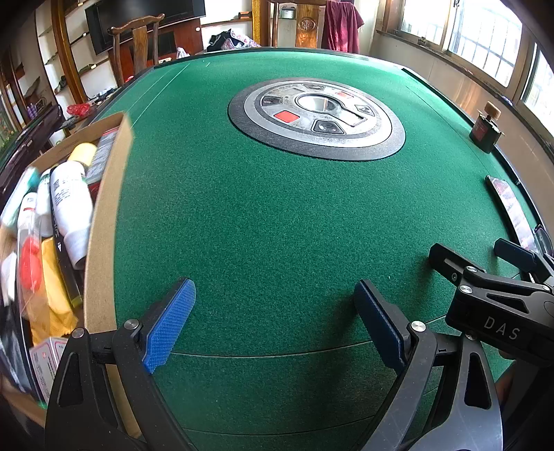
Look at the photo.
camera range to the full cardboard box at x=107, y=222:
12.7 centimetres
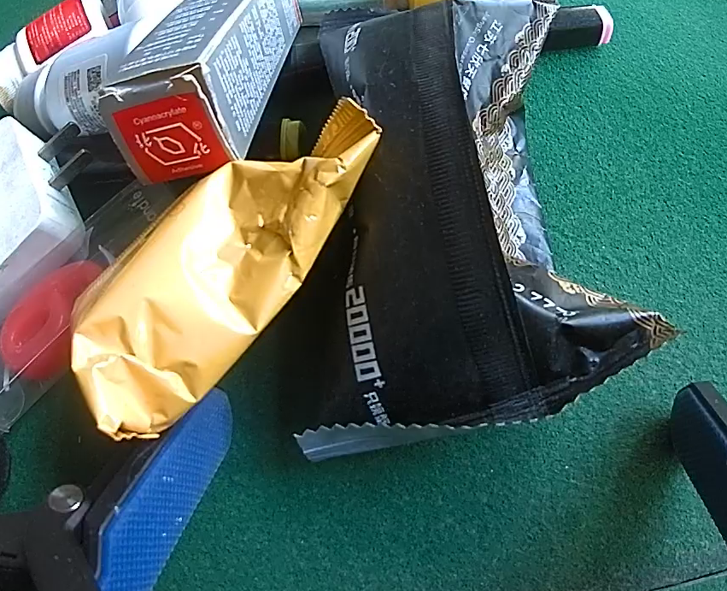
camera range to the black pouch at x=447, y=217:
9.3 centimetres
